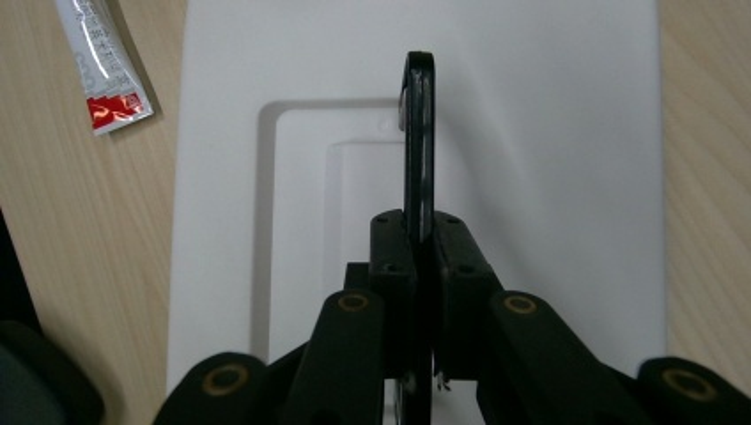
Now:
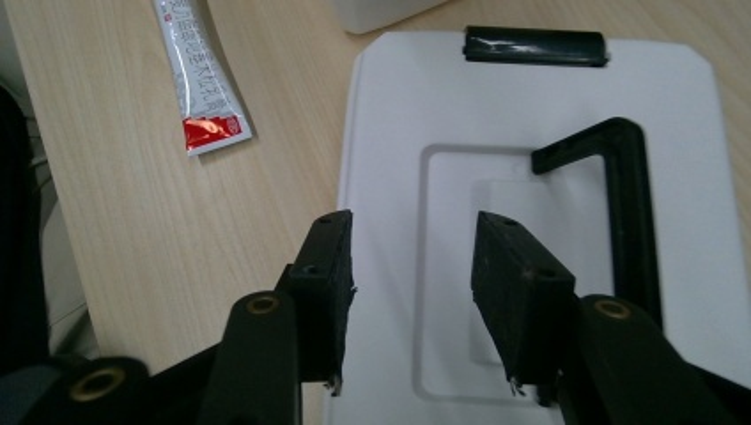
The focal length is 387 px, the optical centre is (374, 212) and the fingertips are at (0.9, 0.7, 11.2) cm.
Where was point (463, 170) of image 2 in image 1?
[317, 130]
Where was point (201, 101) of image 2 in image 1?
[100, 80]
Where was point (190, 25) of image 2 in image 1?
[82, 0]
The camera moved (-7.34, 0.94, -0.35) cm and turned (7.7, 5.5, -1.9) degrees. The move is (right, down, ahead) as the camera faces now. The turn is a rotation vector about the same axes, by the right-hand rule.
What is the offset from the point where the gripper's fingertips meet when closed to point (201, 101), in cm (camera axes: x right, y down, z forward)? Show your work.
Match in image 1: (100, 80)
Lens distortion: small
Corrected for the turn = (100, 80) rotated by (-7.7, -5.5, 1.9) degrees = (56, 118)
Disparity in x = 56 - 201 = -145 px
Pixels from centre = 56 - 374 = -318 px
Depth = (focal length × move right - pixels from centre × move ahead) / disparity = (387 × (-7.34) - (-318) × (-0.35)) / (-145) = (-2840.58 - 111.3) / (-145) = -2951.88 / (-145) = 20.4 cm
Right of the camera = (x - centre x) × depth / focal length = (201 - 374) × 20.4 / 387 = -9.1 cm
Down from the camera = (y - centre y) × depth / focal length = (101 - 212) × 20.4 / 387 = -5.9 cm
Offset = (right, down, depth) - fingertips = (-9.1, -5.9, 20.4) - (0.9, 0.7, 11.2) = (-10.0, -6.6, 9.2) cm
Between the fingers? no
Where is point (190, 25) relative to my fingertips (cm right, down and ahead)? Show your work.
Match in image 1: (82, 0)
Lens distortion: small
Corrected for the turn = (82, 0) rotated by (-7.7, -5.5, 1.9) degrees = (48, 40)
Disparity in x = 48 - 190 = -142 px
Pixels from centre = 48 - 374 = -326 px
Depth = (focal length × move right - pixels from centre × move ahead) / disparity = (387 × (-7.34) - (-326) × (-0.35)) / (-142) = (-2840.58 - 114.1) / (-142) = -2954.68 / (-142) = 20.8 cm
Right of the camera = (x - centre x) × depth / focal length = (190 - 374) × 20.8 / 387 = -9.9 cm
Down from the camera = (y - centre y) × depth / focal length = (25 - 212) × 20.8 / 387 = -10.1 cm
Offset = (right, down, depth) - fingertips = (-9.9, -10.1, 20.8) - (0.9, 0.7, 11.2) = (-10.8, -10.8, 9.6) cm
Between the fingers? no
